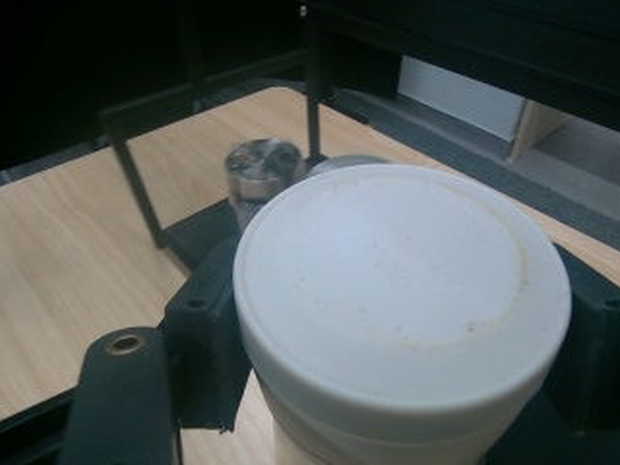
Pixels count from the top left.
In the comparison between point x=372, y=212 and point x=274, y=345, the closer to the camera is point x=274, y=345.
In the comparison between point x=245, y=204 and point x=403, y=351, the closer to the camera is point x=403, y=351.
Straight-line distance, the white lid at x=400, y=272 to point x=448, y=413: 2.6 centimetres.
The z-distance from the camera to the white lid at x=400, y=272 is 7.4 centimetres.
Measured in 3D, the distance from point x=372, y=330 to point x=245, y=204 is 27.5 centimetres.
The camera sees point x=372, y=330 at a depth of 6.5 centimetres.
Point x=448, y=413 appears at a camera distance of 5.5 centimetres.
